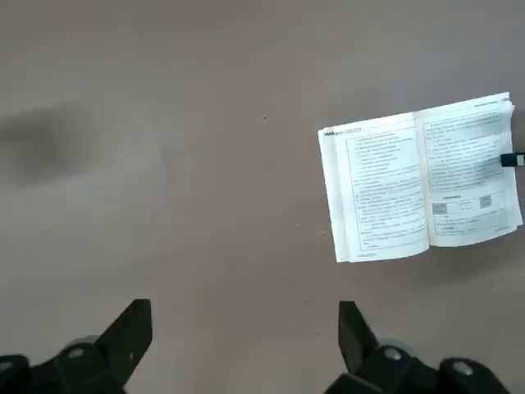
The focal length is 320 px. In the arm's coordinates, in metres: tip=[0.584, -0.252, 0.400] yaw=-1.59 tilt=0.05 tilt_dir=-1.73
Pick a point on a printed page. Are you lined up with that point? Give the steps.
Printed page: pixel (371, 156)
Where the gripper would land: (250, 199)
Gap right in the picture: about 0.195 m
Gap up in the picture: about 0.074 m
Picture right, in the arm's axes = (cos(yaw), sin(yaw)) = (cos(-1.59), sin(-1.59)) = (-0.019, -1.000)
Picture up, in the arm's axes = (-sin(yaw), cos(yaw)) = (1.000, -0.019)
Move = gap right * picture right + gap up * picture up = 0.195 * (-0.019, -1.000) + 0.074 * (1.000, -0.019) = (0.070, -0.196) m
Goal = tip + move = (0.584, -0.252) + (0.070, -0.196) = (0.654, -0.448) m
Distance to move = sqrt(0.070^2 + (-0.196)^2) = 0.208 m
Lined up (within 0.02 m)? 0.208 >= 0.02, so no
